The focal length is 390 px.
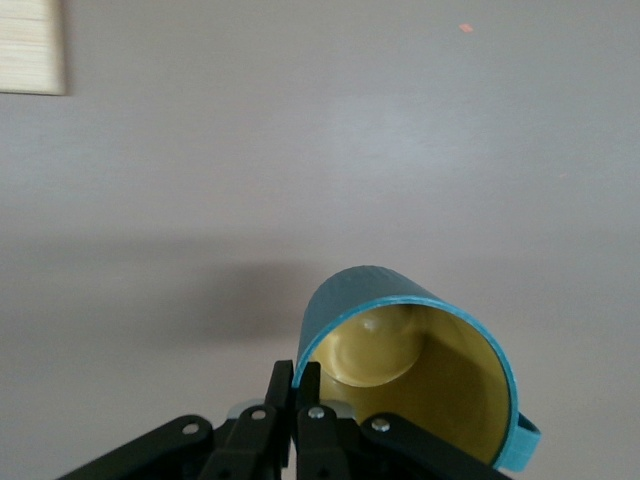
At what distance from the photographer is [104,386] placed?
428 millimetres

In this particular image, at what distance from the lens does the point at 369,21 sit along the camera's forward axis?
39.8cm

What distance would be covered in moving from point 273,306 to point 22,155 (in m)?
0.300

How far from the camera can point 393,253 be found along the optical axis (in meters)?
0.433

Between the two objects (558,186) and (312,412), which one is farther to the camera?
(558,186)

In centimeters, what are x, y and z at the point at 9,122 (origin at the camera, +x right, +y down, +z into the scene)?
(-31.3, -11.9, 38.4)

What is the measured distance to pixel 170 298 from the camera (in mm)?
421

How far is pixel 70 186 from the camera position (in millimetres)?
397

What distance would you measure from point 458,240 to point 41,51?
1.515ft

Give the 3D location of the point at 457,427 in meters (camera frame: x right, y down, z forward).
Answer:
(0.058, 0.080, 0.166)

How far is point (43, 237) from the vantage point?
1.317ft

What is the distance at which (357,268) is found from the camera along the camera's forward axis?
0.705ft

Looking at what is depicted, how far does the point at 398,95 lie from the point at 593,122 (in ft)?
0.737

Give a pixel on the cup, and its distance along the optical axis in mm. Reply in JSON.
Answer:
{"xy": [420, 365], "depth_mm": 215}

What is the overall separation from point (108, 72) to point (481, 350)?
0.420 metres

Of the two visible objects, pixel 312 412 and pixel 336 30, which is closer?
pixel 312 412

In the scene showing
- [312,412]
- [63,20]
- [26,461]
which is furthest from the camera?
[26,461]

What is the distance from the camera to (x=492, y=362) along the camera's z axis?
147 mm
